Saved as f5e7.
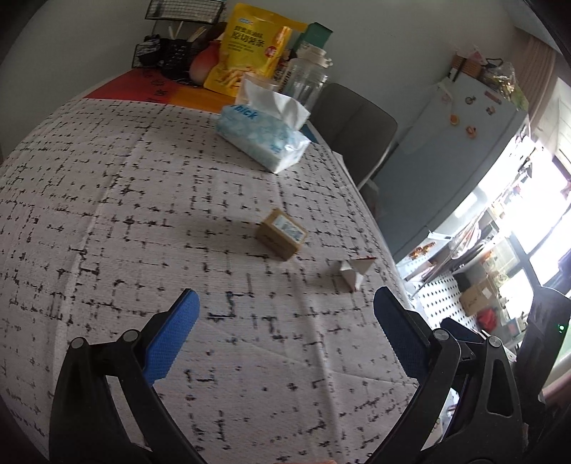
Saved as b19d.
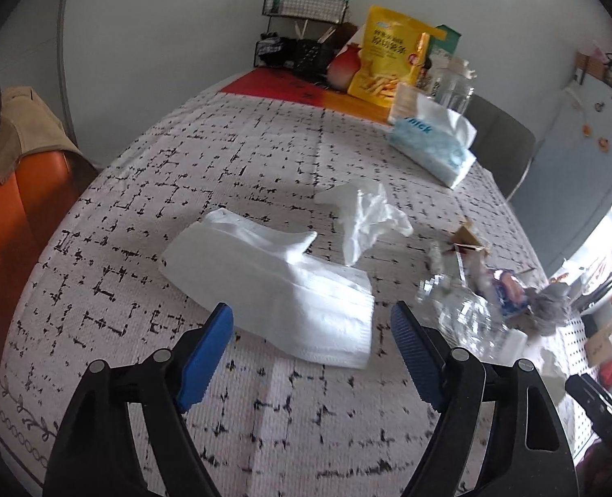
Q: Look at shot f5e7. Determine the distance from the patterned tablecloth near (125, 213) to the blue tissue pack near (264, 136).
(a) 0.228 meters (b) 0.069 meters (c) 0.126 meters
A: (a) 0.228 meters
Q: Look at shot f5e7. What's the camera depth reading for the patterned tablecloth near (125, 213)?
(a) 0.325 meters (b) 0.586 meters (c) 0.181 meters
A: (c) 0.181 meters
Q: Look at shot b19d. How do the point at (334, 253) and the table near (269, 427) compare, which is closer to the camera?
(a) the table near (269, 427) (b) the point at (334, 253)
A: (a) the table near (269, 427)
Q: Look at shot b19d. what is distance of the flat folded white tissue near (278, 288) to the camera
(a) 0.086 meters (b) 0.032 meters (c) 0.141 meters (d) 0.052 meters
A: (c) 0.141 meters
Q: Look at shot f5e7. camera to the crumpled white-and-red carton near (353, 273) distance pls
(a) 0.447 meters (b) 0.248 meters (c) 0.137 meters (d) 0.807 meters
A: (b) 0.248 meters
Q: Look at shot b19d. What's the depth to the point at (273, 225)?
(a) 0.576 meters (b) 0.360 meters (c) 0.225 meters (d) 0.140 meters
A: (c) 0.225 meters
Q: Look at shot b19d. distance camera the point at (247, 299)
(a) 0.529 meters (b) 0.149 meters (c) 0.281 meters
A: (b) 0.149 meters
